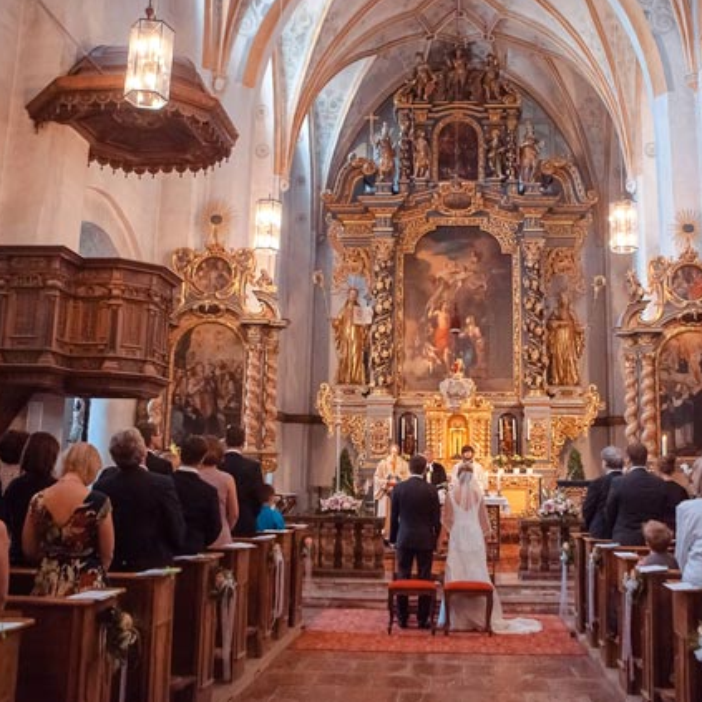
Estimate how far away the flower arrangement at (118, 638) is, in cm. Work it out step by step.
Endpoints: (116, 605), (122, 663)
Real size ≈ 26.5 cm
Size in the image = √((122 - 116)² + (663 - 605)²) = 58 px
Focal length ≈ 890 px
Distance from the camera = focal length × real size / size in the image = 890 × 26.5 / 58 = 406.6 cm
